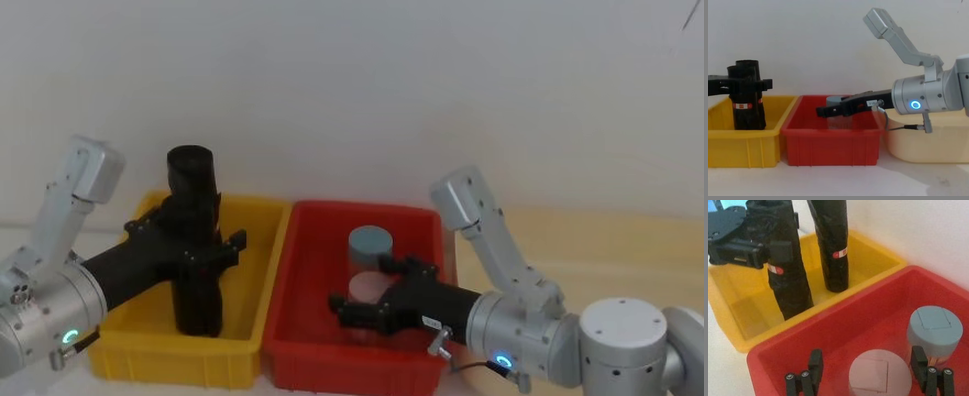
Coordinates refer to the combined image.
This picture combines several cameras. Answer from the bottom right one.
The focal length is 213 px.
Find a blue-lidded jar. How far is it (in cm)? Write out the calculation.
Location: (935, 329)
Edge pixels: (910, 319), (958, 343)
Span in pixels = √((958 − 910)² + (343 − 319)²) = 54 px
True span ≈ 4.6 cm
Distance from the camera = focal length × true span / span in pixels = 213 × 4.6 / 54 = 18.1 cm
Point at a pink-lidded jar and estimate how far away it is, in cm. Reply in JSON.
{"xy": [879, 375], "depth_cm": 15.9}
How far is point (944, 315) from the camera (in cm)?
20.0
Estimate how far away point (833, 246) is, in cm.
29.2
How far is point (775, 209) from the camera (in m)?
0.20
